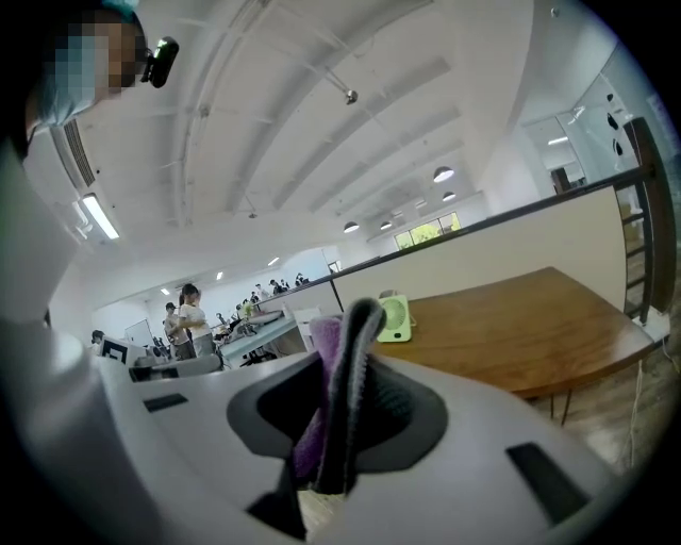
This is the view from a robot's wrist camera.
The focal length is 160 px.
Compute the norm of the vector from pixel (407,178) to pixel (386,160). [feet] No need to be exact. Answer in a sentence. Pixel (386,160) lies at a distance from pixel (407,178) of about 4 feet.
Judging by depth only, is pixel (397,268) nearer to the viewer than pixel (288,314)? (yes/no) Yes.
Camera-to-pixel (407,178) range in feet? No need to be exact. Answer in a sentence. Pixel (407,178) is at a depth of 15 feet.
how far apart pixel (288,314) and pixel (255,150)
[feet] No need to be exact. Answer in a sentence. In the real scene, pixel (288,314) and pixel (255,150) are separated by 10 feet, point to point.
